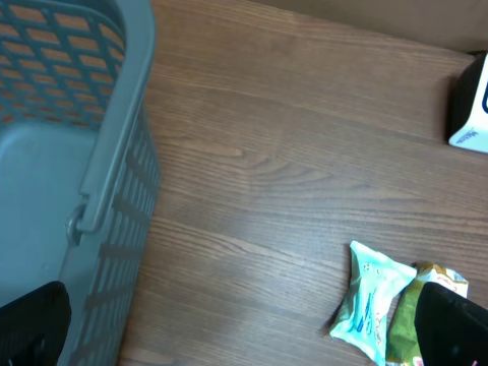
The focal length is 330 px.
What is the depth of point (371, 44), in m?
0.525
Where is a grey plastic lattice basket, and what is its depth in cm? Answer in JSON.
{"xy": [36, 166], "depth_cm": 45.6}
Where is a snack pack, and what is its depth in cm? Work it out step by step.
Position in the image: (381, 276)
Edges: (353, 344), (384, 255)
Span in pixels = √((384 - 353)² + (344 - 255)²) = 94 px
Real span ≈ 11.7 cm
Depth = focal length × real span / span in pixels = 330 × 11.7 / 94 = 41.1 cm
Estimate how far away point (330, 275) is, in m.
0.437
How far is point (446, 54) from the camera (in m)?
0.523
